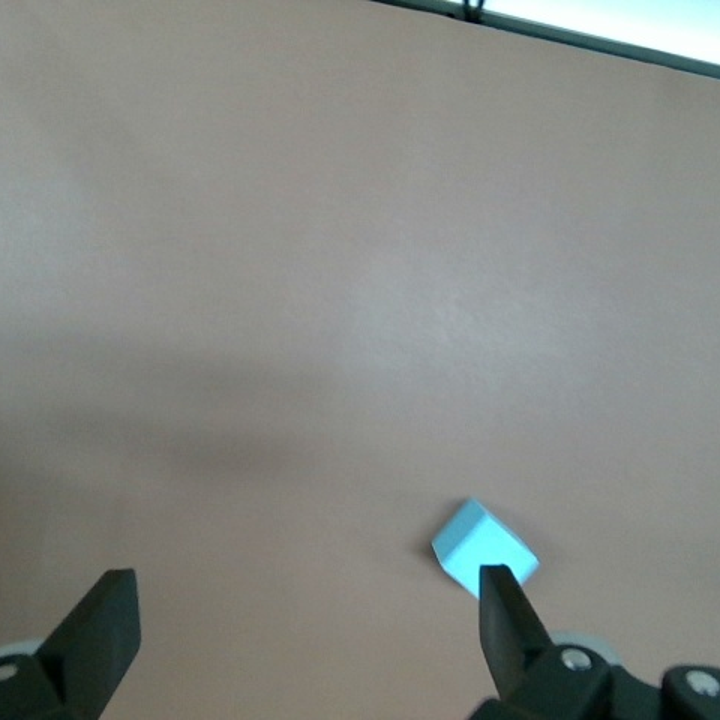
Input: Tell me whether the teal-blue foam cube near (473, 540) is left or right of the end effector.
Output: Right.
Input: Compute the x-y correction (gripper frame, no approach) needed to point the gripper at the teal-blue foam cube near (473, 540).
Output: Right by 118 mm; down by 126 mm.
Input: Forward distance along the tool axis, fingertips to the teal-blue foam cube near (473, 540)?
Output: 308 mm.
